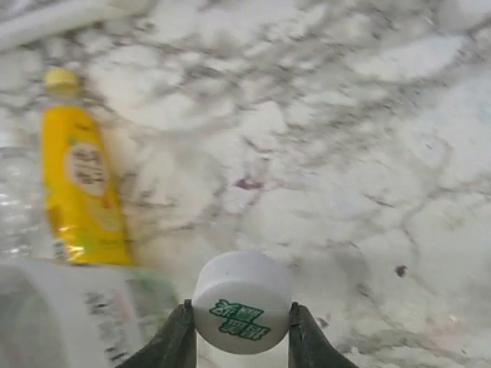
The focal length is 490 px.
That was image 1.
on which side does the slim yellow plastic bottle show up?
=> left
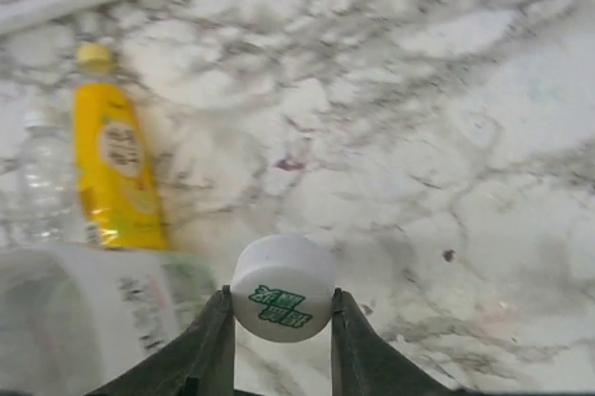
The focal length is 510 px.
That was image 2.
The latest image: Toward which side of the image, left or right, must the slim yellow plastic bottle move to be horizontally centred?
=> right
